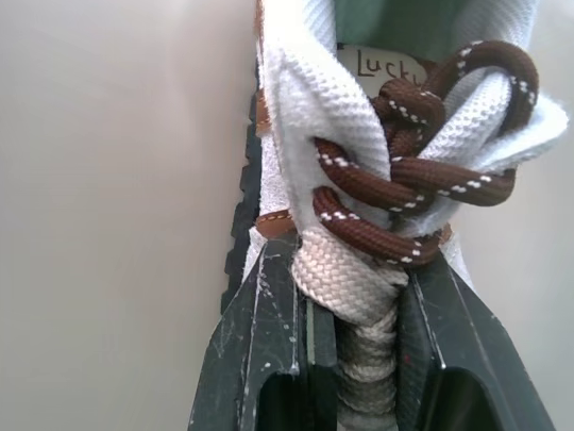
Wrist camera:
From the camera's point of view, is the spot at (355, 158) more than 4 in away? no
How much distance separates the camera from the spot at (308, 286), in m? 0.067 m
